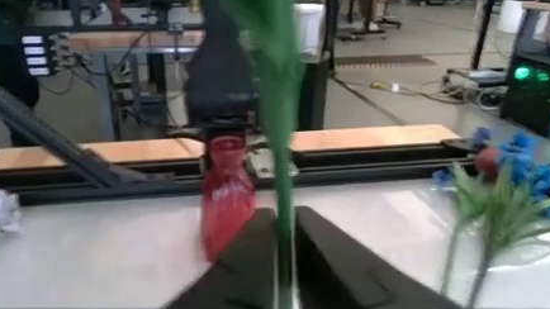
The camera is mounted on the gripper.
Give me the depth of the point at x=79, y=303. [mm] 334
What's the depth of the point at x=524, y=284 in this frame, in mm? 383
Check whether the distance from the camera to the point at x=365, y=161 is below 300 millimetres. no
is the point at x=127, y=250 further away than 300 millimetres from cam yes
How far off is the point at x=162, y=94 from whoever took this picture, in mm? 2987
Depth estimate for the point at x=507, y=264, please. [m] 0.408
